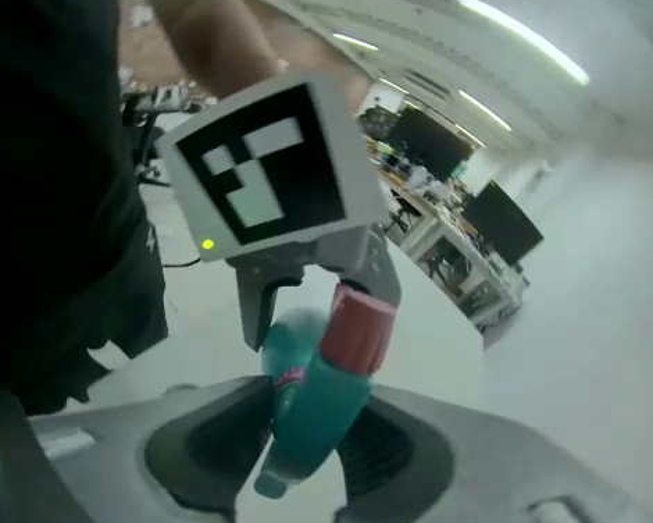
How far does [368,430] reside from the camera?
6.8 centimetres

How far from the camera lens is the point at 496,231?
55.09 inches

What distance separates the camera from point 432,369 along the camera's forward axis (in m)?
0.44

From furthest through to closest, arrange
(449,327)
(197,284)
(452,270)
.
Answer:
(452,270) > (197,284) > (449,327)

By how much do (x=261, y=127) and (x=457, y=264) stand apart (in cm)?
241.1

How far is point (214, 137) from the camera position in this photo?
0.238 ft

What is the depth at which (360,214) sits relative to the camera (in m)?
0.10

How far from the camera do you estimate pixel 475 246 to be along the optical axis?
145.2cm

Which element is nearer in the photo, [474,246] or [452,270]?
[474,246]

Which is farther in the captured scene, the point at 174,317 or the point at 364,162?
the point at 174,317

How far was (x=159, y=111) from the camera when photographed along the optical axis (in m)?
0.75

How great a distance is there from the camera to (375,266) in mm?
143

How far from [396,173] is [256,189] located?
5.682 feet

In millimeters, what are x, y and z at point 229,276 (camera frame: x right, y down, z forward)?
(-645, 95, 1305)

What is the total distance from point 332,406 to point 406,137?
6.309 feet

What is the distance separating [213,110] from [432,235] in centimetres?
167.0

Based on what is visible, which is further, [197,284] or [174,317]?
[197,284]

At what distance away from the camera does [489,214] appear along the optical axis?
1392mm

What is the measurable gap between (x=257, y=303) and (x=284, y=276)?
1.33 inches

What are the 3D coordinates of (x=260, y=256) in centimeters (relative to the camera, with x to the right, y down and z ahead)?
(-4.4, -0.3, 13.4)

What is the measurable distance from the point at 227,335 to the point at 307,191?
26.3cm

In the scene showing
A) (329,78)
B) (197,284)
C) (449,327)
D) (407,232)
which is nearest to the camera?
(329,78)

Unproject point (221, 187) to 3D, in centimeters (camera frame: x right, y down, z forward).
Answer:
(-4.7, -3.5, 8.6)
